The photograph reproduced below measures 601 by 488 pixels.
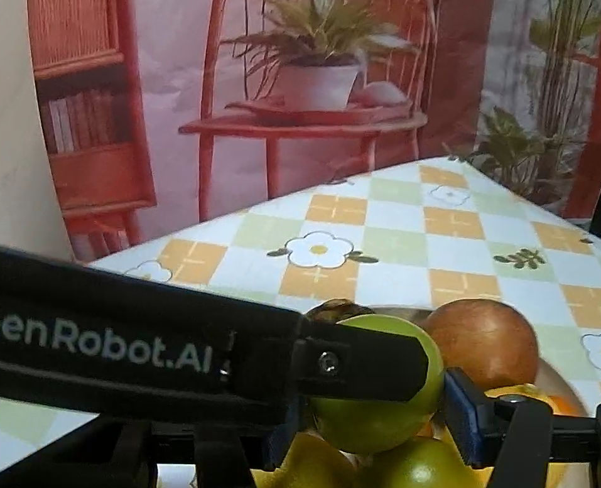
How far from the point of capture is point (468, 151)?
922 mm

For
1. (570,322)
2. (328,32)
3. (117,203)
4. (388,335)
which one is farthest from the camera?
(117,203)

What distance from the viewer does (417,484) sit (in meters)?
0.123

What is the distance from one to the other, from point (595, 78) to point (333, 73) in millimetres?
586

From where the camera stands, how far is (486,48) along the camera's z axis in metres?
0.810

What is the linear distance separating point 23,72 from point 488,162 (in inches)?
37.40

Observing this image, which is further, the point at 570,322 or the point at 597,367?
the point at 570,322

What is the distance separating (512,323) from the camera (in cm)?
20.9

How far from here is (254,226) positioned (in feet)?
1.388

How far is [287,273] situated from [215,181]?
58.2 cm

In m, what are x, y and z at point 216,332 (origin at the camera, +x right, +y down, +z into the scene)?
(-0.013, 0.013, 0.070)

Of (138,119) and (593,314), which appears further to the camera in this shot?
(138,119)

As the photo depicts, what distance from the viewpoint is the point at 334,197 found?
47.0 centimetres

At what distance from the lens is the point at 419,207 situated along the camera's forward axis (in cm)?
45.0

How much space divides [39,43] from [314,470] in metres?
0.861

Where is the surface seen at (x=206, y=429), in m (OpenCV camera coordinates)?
(-0.019, 0.035, 0.084)

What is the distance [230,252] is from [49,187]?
66.9cm

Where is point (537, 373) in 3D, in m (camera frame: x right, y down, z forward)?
(0.130, 0.072, 0.229)

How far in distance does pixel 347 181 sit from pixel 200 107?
43.4 cm

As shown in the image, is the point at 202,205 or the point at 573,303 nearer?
the point at 573,303

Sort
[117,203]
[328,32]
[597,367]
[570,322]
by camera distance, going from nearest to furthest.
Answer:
[597,367] < [570,322] < [328,32] < [117,203]

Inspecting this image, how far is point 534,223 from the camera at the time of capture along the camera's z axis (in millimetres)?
423

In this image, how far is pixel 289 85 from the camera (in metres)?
0.821
